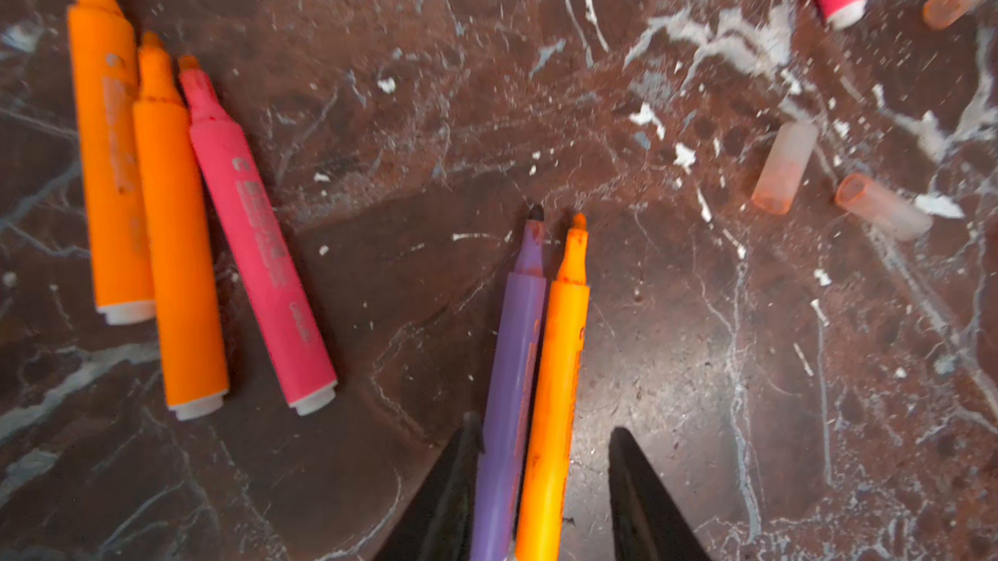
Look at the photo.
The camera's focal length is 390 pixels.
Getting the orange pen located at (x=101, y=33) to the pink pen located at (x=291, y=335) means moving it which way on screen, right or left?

Right.

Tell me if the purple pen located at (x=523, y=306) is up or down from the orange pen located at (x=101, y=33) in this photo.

Down.

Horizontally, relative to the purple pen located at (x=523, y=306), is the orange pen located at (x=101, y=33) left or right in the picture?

Left.

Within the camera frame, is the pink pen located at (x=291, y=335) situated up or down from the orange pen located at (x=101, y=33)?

Down.

